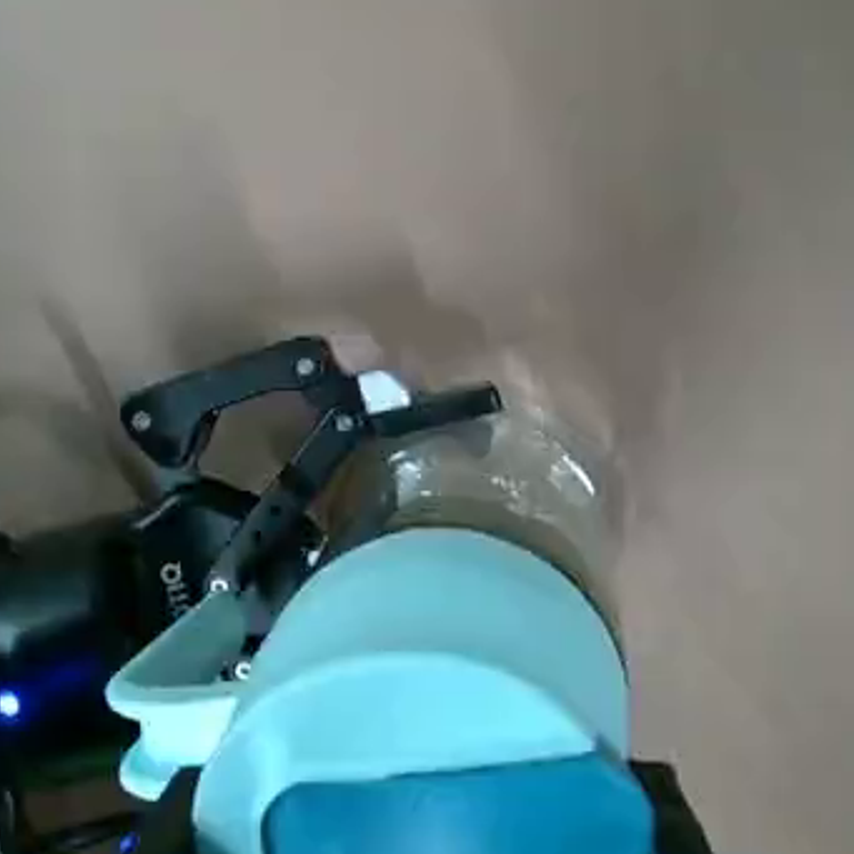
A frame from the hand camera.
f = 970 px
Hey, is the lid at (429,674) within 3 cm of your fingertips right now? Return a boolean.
false

